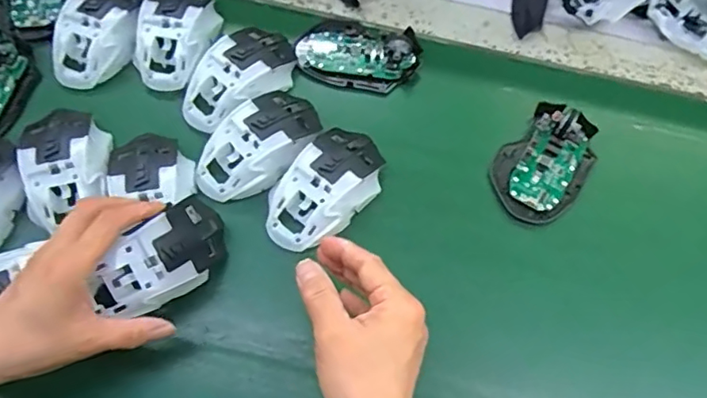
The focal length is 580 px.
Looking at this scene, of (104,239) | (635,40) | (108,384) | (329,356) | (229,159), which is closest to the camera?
(329,356)

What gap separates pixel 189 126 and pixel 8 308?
0.678 feet

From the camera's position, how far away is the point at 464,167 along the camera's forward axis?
1.651ft

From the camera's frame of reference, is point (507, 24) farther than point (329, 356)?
Yes

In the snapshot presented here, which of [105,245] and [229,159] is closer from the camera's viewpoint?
[105,245]

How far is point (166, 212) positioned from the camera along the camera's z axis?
1.353 feet

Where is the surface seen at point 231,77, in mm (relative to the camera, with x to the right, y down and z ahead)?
(-105, -105, 498)

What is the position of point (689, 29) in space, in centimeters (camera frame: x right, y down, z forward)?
(33.5, -16.9, 57.8)

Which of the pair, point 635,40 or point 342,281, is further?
point 635,40

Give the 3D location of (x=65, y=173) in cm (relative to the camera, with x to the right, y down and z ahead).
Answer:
(-22.5, -2.0, 45.3)

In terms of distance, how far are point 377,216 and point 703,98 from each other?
34.2 cm

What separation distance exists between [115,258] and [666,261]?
441 mm

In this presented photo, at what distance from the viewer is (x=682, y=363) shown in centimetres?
47.8

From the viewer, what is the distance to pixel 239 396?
0.425 meters

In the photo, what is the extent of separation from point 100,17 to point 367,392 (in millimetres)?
413

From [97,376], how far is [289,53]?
1.026 ft

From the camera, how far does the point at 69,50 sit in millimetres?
514

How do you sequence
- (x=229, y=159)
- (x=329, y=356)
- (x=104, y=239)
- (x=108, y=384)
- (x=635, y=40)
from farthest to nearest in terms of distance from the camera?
(x=635, y=40) → (x=229, y=159) → (x=108, y=384) → (x=104, y=239) → (x=329, y=356)

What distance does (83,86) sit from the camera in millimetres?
523

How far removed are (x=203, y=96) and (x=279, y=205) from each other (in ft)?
0.416

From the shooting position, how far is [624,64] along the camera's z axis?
0.566m

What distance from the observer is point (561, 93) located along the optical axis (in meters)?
0.543

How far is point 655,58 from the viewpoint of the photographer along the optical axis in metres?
0.571
